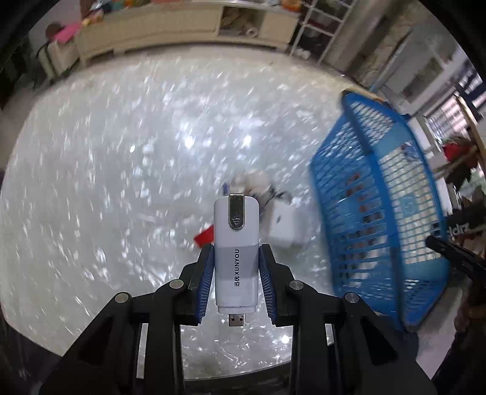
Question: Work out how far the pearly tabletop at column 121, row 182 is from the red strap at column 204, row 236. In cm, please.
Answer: 14.7

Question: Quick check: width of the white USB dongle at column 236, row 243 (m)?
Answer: 0.027

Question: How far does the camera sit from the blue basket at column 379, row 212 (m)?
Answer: 0.151

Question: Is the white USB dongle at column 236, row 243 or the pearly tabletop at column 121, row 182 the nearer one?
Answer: white USB dongle

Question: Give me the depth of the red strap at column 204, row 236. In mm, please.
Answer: 217

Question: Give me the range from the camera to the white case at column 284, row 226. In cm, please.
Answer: 22.3

